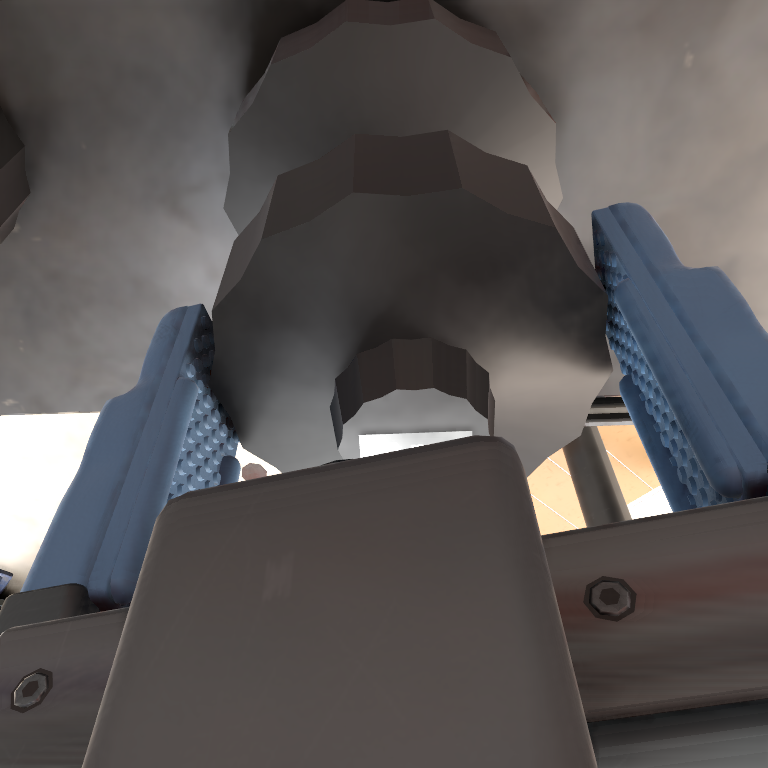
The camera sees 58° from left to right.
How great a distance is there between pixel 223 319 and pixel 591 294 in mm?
69

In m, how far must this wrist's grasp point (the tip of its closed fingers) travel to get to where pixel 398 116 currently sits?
0.059

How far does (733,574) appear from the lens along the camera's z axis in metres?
0.065

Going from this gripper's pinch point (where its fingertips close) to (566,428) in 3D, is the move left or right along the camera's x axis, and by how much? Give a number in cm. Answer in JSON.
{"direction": "right", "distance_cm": 3.4}

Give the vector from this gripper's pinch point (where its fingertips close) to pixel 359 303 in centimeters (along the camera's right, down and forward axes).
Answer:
(-0.9, 0.2, -3.4)

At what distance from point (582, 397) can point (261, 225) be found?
0.073 metres

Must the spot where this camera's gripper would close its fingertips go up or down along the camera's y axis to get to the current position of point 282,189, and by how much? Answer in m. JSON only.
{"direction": "up", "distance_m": 0.021}

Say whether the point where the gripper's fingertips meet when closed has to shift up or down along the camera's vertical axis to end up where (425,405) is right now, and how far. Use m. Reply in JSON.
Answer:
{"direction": "down", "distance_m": 0.020}

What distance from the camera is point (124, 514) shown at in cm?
10.8

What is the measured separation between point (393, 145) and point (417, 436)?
5.6 centimetres

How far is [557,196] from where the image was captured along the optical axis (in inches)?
7.97

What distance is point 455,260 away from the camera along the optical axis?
0.395 feet

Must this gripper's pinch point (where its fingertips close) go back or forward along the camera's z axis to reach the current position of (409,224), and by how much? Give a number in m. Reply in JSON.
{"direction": "back", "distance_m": 0.039}

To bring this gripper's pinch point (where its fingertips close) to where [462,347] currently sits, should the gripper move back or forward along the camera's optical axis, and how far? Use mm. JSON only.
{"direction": "back", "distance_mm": 31}

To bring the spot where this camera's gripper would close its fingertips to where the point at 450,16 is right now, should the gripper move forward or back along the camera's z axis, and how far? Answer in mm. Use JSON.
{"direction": "forward", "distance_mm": 33}

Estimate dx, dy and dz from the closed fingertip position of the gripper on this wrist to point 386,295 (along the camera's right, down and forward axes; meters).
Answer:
(-0.004, 0.001, -0.035)

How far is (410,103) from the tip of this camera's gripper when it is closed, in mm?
61

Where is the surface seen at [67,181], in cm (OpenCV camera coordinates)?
(-10.3, -6.6, 22.6)

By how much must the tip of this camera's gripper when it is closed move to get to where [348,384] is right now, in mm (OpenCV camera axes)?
(-11, 17, -31)

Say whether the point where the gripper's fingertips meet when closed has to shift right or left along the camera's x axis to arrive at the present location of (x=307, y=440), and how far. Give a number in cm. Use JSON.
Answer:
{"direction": "left", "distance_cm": 2.0}
